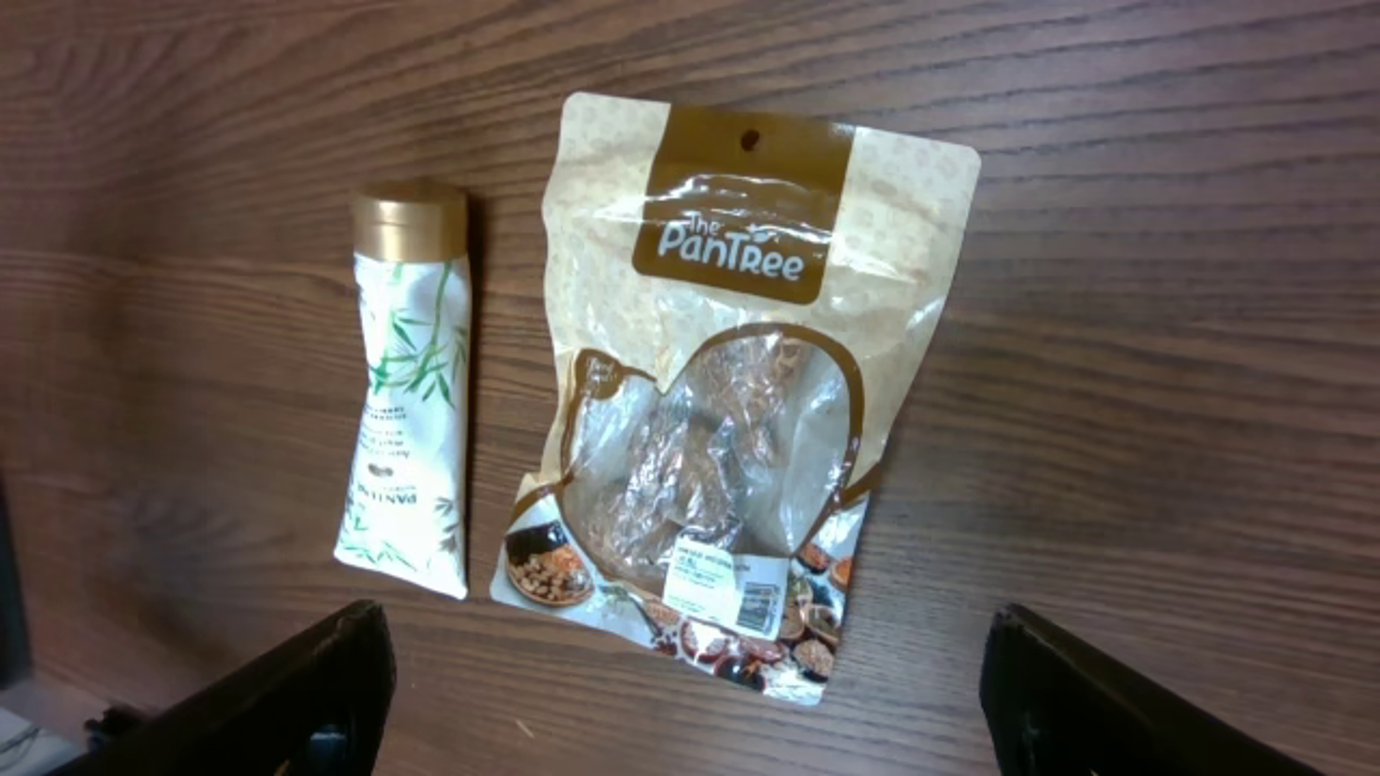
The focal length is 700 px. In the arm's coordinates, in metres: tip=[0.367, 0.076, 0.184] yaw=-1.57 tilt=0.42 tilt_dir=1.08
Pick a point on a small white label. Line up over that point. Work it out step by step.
Small white label: pixel (725, 589)
Going straight down, the gripper lands at: (864, 374)
Offset right in the picture ≈ -0.048 m
Offset up in the picture ≈ -0.091 m
Picture right, in the arm's axes = (cos(yaw), sin(yaw)) = (cos(-1.57), sin(-1.57)) = (0.001, -1.000)
Picture up, in the arm's axes = (-sin(yaw), cos(yaw)) = (1.000, 0.001)
Move = offset right × picture right + offset up × picture up = -0.048 × (0.001, -1.000) + (-0.091) × (1.000, 0.001) = (-0.091, 0.048) m
Target = tip + move = (0.367, 0.076) + (-0.091, 0.048) = (0.276, 0.124) m
Length of the move = √((-0.091)² + 0.048²) = 0.103 m
Lined up before moving (within 0.02 m)? 0.103 ≥ 0.02, so no
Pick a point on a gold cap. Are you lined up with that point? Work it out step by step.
Gold cap: pixel (410, 212)
Going straight down, the gripper lands at: (864, 374)
Offset right in the picture ≈ -0.183 m
Offset up in the picture ≈ 0.057 m
Picture right, in the arm's axes = (cos(yaw), sin(yaw)) = (cos(-1.57), sin(-1.57)) = (0.001, -1.000)
Picture up, in the arm's axes = (-sin(yaw), cos(yaw)) = (1.000, 0.001)
Move = offset right × picture right + offset up × picture up = -0.183 × (0.001, -1.000) + 0.057 × (1.000, 0.001) = (0.057, 0.183) m
Target = tip + move = (0.367, 0.076) + (0.057, 0.183) = (0.424, 0.259) m
Length of the move = √(0.057² + 0.183²) = 0.192 m
Lined up (within 0.02 m)? 0.192 ≥ 0.02, so no
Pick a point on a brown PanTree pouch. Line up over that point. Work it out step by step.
Brown PanTree pouch: pixel (755, 229)
Going straight down, the gripper lands at: (864, 374)
Offset right in the picture ≈ -0.041 m
Offset up in the picture ≈ 0.052 m
Picture right, in the arm's axes = (cos(yaw), sin(yaw)) = (cos(-1.57), sin(-1.57)) = (0.001, -1.000)
Picture up, in the arm's axes = (-sin(yaw), cos(yaw)) = (1.000, 0.001)
Move = offset right × picture right + offset up × picture up = -0.041 × (0.001, -1.000) + 0.052 × (1.000, 0.001) = (0.052, 0.041) m
Target = tip + move = (0.367, 0.076) + (0.052, 0.041) = (0.419, 0.117) m
Length of the move = √(0.052² + 0.041²) = 0.066 m
Lined up before moving (within 0.02 m)? 0.066 ≥ 0.02, so no
